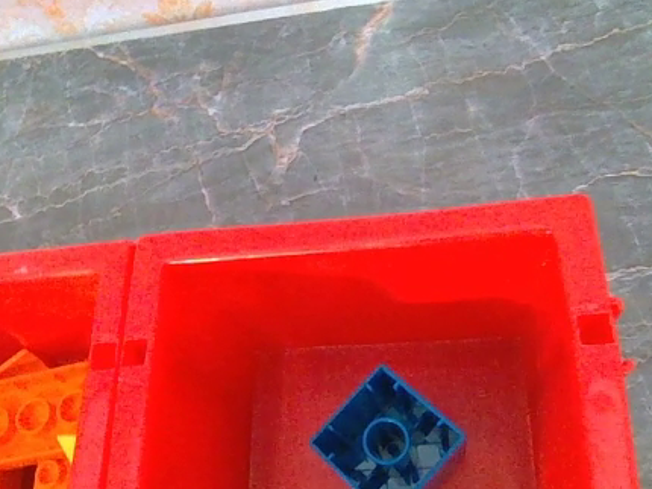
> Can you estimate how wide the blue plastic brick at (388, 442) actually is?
about 3.5 centimeters
